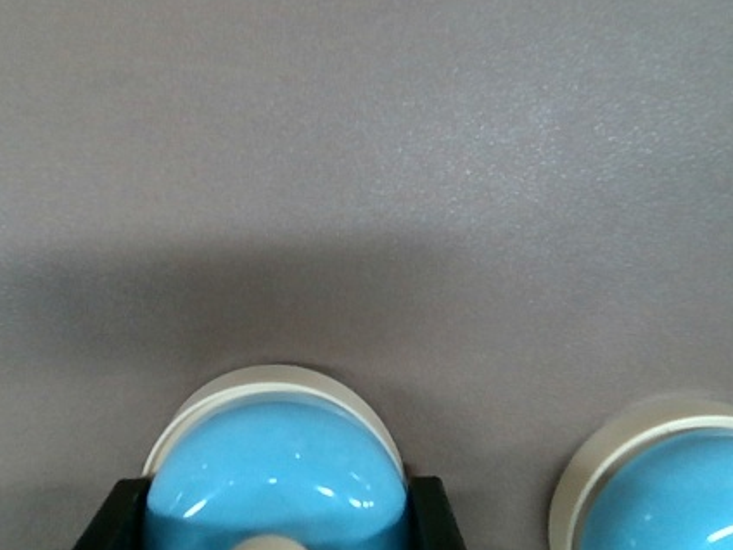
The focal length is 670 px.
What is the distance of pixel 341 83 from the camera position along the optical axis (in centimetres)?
15.7

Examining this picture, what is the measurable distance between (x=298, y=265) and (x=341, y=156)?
0.028 metres

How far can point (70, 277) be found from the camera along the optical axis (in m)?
0.160

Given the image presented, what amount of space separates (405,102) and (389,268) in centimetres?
3.9

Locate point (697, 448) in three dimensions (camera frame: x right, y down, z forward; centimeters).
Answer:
(6.9, 3.6, 14.4)

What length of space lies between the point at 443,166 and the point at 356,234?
26 millimetres

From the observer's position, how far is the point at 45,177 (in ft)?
0.518

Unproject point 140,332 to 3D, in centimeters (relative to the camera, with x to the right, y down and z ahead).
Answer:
(-5.5, 1.4, 16.1)

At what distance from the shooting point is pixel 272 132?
0.157 m

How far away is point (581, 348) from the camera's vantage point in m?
0.162

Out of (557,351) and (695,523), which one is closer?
(695,523)

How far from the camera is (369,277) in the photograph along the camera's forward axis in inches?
6.30

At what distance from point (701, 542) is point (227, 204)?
12.2cm

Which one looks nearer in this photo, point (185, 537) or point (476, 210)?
point (185, 537)

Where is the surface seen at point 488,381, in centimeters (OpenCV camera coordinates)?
(2.9, 2.5, 16.2)

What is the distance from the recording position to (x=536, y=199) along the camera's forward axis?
0.159m

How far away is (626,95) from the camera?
0.157 metres

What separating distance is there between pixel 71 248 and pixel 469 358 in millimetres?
100

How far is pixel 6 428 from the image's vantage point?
163 mm

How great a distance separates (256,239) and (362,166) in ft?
0.100

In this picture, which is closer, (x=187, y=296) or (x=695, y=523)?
(x=695, y=523)
